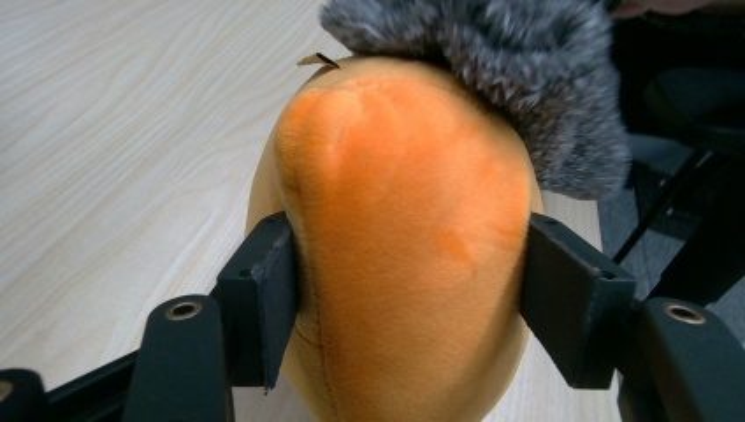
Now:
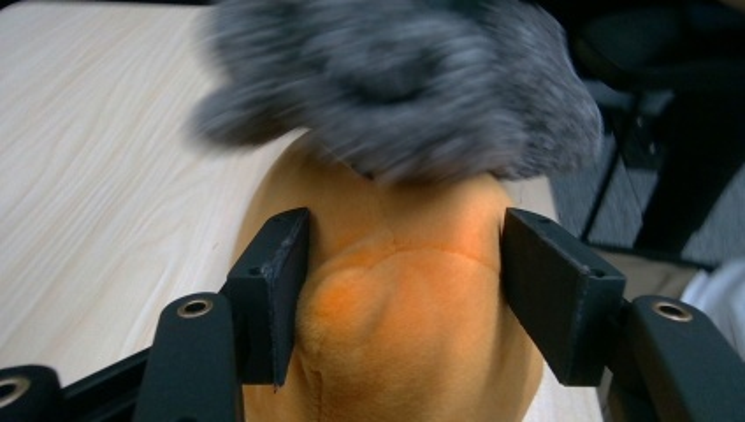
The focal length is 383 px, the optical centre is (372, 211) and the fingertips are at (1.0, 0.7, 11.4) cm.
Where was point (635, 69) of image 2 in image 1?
[702, 125]
